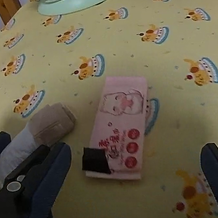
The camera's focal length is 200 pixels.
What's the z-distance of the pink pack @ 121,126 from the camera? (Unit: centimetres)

15.1

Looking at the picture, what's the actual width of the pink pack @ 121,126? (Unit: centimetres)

4.0

